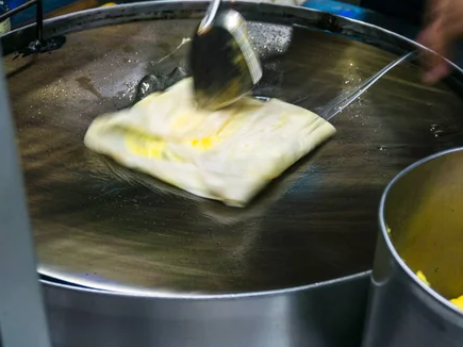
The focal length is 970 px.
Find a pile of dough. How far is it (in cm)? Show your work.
Location: (209, 142)
Edge pixels: (85, 137), (332, 135)
Span in pixels = √((332 - 85)² + (137 - 135)²) = 247 px
Physical span ≈ 24.7 cm
Depth = focal length × physical span / span in pixels = 970 × 24.7 / 247 = 97.0 cm
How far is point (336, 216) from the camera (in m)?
0.907
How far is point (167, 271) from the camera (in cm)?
83.6
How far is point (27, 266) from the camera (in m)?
0.615
